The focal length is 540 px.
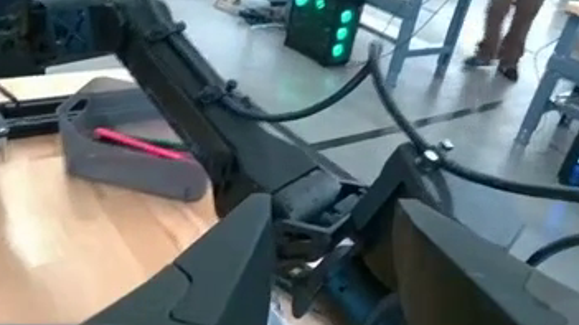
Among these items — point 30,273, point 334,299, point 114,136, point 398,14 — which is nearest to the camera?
point 334,299

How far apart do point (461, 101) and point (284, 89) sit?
125.4 centimetres

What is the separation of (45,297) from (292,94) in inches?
112.69

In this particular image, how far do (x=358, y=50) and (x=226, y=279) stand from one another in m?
4.122

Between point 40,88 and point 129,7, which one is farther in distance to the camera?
point 40,88

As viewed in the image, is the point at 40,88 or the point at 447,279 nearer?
the point at 447,279

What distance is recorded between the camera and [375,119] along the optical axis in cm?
318.5

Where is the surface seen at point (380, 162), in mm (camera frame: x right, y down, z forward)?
(459, -3, 2735)

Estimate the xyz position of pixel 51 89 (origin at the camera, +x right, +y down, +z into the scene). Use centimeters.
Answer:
(-37.1, -11.4, 82.3)

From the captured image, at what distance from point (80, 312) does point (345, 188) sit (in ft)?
0.922

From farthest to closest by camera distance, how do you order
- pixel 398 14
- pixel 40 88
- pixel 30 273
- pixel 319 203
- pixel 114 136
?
1. pixel 398 14
2. pixel 40 88
3. pixel 114 136
4. pixel 30 273
5. pixel 319 203

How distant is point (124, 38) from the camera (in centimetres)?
39.7

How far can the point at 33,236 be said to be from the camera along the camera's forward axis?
0.551 meters

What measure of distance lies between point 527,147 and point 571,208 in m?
0.615

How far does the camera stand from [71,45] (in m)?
0.404

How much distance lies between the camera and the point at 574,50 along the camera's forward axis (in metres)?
3.364

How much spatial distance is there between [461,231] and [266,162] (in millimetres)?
258

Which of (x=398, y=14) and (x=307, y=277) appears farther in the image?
(x=398, y=14)

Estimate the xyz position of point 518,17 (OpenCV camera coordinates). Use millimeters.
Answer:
(1642, -1043, 3832)

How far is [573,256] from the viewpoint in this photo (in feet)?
7.591

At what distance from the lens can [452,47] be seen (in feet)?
12.985

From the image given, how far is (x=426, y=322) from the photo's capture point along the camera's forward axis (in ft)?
0.286

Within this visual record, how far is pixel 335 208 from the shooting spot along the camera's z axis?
338 millimetres
